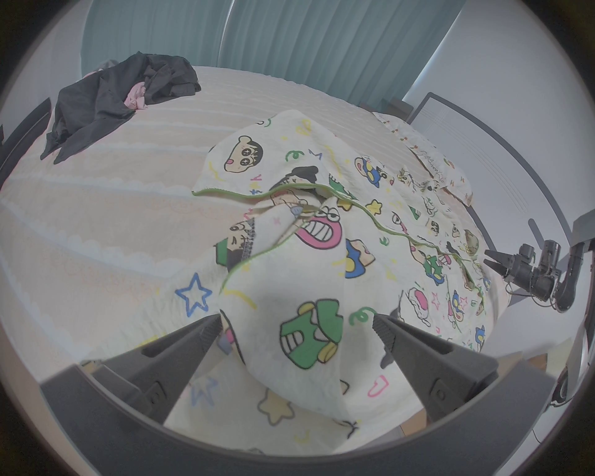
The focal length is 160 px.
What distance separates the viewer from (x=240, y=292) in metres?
0.09

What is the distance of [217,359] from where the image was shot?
0.249ft

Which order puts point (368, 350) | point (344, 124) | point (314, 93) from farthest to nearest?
1. point (314, 93)
2. point (344, 124)
3. point (368, 350)

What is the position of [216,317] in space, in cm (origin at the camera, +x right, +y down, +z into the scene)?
(-4.9, 4.8, 8.6)

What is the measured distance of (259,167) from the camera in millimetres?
162

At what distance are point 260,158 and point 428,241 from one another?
270 mm

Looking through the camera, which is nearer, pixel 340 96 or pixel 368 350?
pixel 368 350

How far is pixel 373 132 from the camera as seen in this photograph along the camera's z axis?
0.55 metres

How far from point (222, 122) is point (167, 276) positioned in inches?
10.53

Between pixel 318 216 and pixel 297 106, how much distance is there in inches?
18.09

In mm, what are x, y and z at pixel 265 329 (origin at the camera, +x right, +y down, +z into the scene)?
(-19, 55, 87)

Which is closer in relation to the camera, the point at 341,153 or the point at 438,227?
the point at 341,153

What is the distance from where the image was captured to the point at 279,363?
0.266 ft

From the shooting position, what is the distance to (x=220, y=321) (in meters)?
0.09

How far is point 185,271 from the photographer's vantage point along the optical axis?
94 millimetres

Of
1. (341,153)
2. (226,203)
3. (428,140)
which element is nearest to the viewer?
(226,203)

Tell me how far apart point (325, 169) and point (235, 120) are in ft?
0.68

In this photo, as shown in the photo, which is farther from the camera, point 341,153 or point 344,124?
point 344,124

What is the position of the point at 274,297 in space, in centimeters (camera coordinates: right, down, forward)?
(-1.4, 3.7, 9.7)

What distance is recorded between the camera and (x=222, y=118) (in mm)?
234

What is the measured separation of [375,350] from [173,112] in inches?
18.17

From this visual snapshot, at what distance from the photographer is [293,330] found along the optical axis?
91 millimetres

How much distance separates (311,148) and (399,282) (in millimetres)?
176
